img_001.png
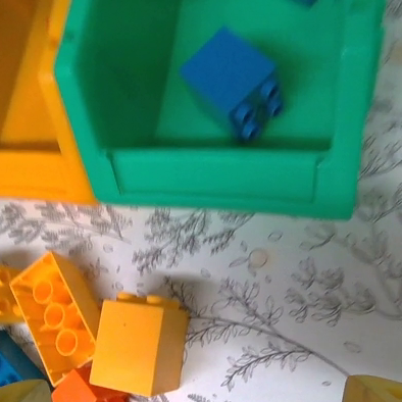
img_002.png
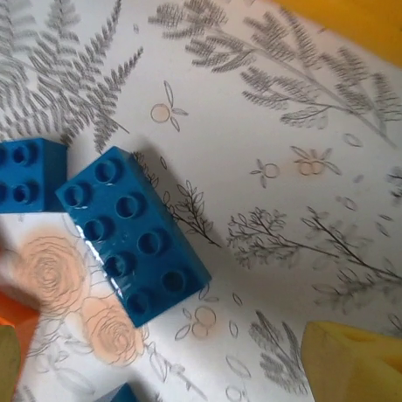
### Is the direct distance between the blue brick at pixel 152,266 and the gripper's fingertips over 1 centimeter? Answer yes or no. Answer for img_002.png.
yes

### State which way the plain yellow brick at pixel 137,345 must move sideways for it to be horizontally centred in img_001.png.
right

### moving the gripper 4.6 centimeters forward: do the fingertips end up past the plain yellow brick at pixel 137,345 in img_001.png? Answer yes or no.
no

